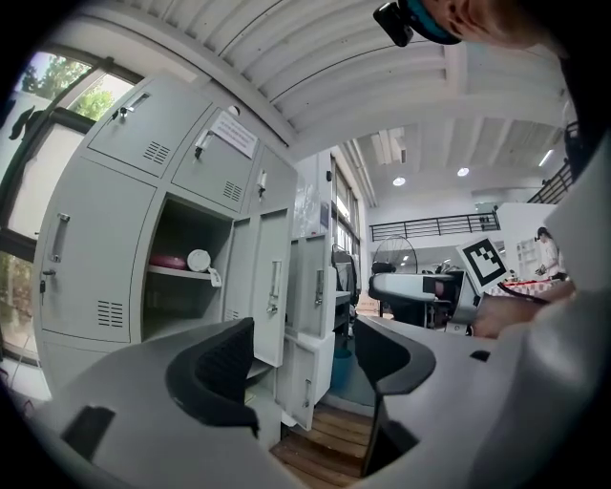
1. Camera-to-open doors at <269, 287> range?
0.36 meters
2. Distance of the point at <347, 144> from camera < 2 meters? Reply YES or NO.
NO
